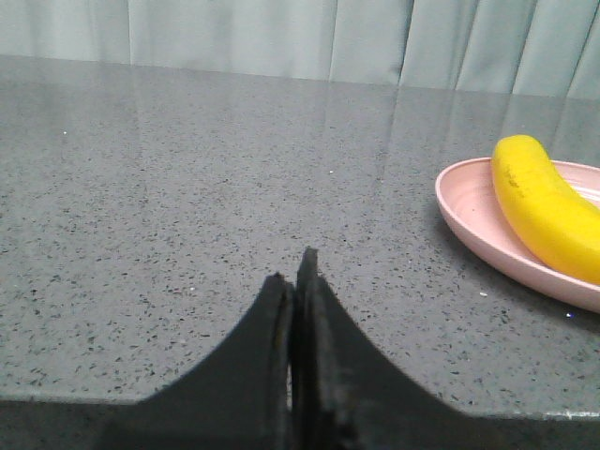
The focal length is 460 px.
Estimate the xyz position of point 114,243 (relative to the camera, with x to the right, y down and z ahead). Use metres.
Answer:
(-0.110, 0.023, 0.274)

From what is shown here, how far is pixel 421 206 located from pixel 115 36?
59.5cm

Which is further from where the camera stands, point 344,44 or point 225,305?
point 344,44

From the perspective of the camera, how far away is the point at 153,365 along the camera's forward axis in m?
0.193

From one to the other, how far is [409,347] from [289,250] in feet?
0.314

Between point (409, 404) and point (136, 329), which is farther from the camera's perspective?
point (136, 329)

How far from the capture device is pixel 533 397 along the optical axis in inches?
7.59

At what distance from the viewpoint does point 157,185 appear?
349 millimetres

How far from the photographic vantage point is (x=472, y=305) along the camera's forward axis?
24.5 cm

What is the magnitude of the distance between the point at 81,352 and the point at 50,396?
2.3 centimetres

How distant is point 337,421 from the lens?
2.41 inches

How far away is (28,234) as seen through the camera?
275 mm

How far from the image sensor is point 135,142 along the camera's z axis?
0.428m

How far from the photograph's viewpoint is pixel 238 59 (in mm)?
741

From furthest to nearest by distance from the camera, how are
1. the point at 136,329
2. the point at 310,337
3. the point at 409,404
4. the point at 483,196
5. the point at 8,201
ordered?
the point at 483,196, the point at 8,201, the point at 136,329, the point at 310,337, the point at 409,404

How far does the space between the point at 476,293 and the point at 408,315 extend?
0.048 m

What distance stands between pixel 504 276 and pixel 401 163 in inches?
7.07

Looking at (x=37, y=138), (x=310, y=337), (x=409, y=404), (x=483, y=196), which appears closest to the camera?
(x=409, y=404)

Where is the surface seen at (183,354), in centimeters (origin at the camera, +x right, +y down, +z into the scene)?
(-5.1, 6.5, 19.9)

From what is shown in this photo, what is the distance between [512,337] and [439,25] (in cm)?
61.0

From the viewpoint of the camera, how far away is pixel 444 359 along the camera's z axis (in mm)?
208

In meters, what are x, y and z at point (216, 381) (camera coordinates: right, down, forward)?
(-0.013, 0.026, 0.069)

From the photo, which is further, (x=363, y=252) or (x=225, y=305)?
(x=363, y=252)
